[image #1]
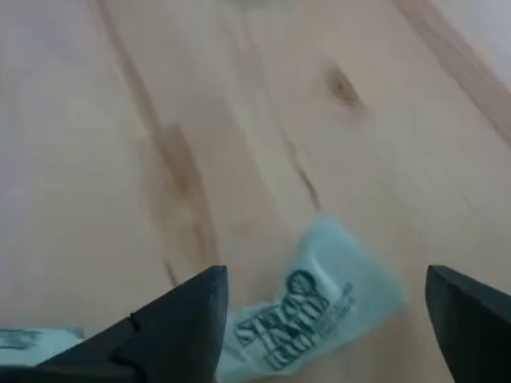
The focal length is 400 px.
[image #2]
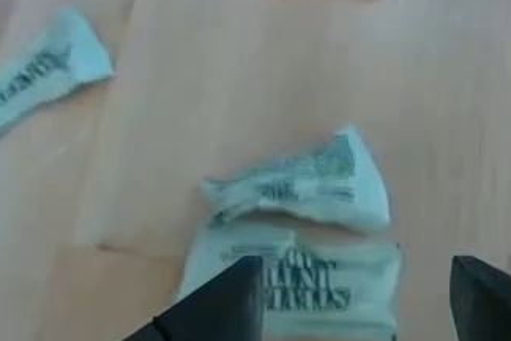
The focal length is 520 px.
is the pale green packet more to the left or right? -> left
